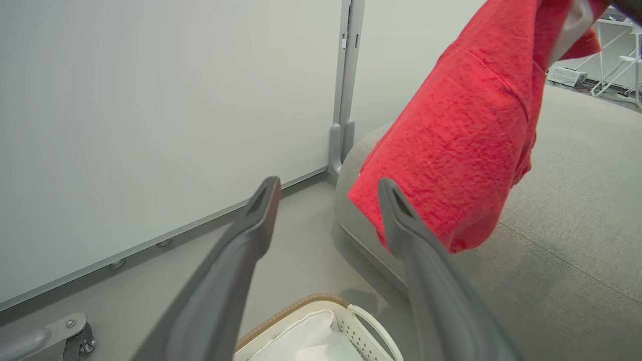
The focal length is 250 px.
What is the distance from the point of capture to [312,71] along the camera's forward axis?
65.6 cm

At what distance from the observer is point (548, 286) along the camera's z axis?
11.81 inches

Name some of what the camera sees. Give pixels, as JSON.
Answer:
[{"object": "hanging clothing", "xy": [461, 141]}]

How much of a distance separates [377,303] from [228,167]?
0.49 m

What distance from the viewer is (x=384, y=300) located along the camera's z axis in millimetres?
566

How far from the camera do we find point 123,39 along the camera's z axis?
38.0 cm

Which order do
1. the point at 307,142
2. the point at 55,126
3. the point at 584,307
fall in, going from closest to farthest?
1. the point at 584,307
2. the point at 55,126
3. the point at 307,142

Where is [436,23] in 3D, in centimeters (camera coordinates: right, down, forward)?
(42.6, -55.5, 88.6)

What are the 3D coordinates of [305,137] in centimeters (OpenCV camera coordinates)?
(-4.8, -10.9, 74.8)

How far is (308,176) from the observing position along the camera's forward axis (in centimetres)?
84.3

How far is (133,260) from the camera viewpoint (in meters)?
0.60

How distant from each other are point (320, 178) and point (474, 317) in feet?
2.89

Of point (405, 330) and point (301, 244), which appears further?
point (301, 244)

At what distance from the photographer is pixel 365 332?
0.39m

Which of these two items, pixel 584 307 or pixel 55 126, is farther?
pixel 55 126

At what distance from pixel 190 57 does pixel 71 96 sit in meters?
0.20

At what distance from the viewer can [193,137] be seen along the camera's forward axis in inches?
20.95

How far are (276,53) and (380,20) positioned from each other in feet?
1.18
